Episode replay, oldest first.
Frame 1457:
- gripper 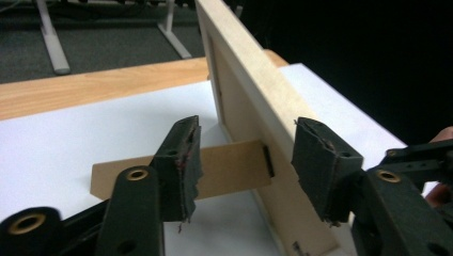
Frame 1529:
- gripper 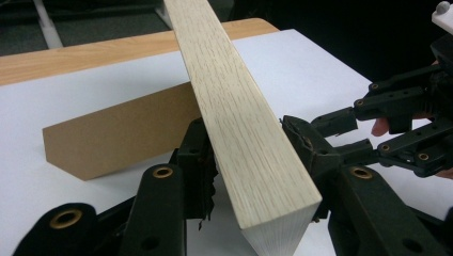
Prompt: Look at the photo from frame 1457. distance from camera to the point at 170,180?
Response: It's 7.4 cm away.

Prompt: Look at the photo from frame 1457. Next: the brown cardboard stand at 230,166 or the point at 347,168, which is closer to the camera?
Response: I'd say the point at 347,168.

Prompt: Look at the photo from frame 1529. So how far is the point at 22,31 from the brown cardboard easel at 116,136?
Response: I get 163.4 cm.

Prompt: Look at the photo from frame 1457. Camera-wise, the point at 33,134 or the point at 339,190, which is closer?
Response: Looks like the point at 339,190.

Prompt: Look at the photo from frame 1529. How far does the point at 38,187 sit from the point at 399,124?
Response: Somewhere around 33.9 cm.

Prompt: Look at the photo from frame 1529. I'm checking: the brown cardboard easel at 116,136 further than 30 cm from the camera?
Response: No.

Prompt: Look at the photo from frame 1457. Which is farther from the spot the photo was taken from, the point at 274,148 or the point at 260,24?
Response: The point at 260,24 is the farther one.

